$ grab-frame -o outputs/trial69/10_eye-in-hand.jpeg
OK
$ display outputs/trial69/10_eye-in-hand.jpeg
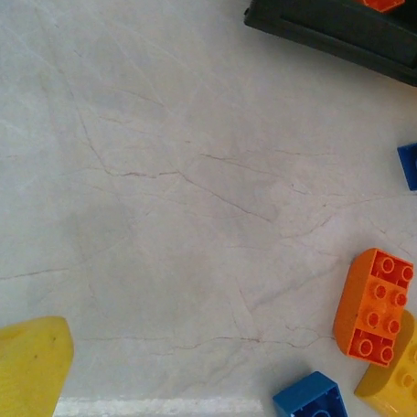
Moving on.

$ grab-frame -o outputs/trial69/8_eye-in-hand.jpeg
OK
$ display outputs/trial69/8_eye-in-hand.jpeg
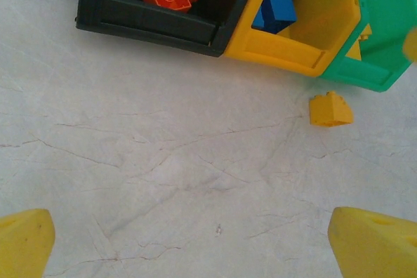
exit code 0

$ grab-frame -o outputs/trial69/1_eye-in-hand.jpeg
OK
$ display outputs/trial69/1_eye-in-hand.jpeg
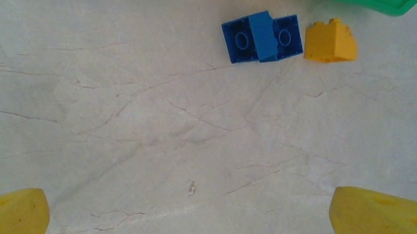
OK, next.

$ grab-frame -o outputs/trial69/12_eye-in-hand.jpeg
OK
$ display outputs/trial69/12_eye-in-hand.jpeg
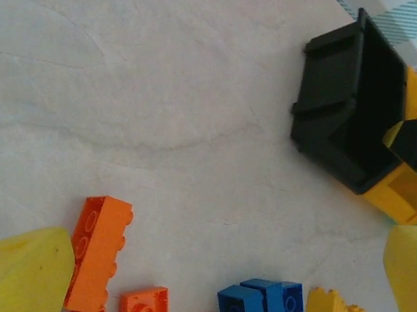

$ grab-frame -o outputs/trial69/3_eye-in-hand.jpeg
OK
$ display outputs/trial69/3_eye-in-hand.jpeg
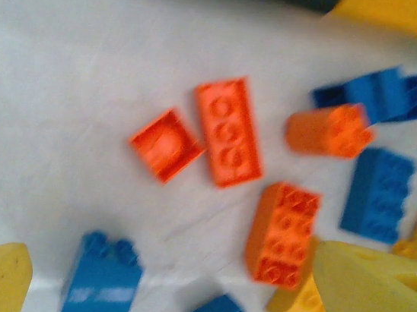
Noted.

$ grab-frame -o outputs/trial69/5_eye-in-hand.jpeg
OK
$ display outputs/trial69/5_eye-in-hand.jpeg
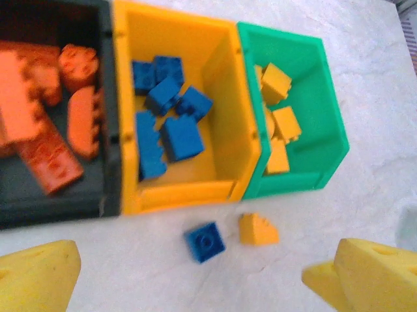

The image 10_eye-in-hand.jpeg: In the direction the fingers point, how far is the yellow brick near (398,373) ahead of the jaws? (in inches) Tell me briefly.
Something like 3.0in.
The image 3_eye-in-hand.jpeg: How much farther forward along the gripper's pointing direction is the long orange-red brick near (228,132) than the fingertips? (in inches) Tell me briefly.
4.0in or so.
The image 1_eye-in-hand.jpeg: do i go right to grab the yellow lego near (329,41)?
yes
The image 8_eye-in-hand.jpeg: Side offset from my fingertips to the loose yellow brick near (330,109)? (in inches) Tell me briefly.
Something like 5.9in right.
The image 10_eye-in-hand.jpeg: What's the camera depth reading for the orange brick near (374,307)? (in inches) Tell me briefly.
About 8.2in.
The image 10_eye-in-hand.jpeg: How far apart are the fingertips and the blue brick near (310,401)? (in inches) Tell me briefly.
Looks like 4.7in.
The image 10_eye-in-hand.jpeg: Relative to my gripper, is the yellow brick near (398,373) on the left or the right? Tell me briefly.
right
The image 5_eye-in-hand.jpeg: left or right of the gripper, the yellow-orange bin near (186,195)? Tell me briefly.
Easy: left.
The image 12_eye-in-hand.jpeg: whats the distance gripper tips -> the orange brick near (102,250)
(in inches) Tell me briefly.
Estimated at 5.9in.
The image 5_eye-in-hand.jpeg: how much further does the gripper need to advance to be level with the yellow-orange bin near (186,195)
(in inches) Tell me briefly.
5.1in.
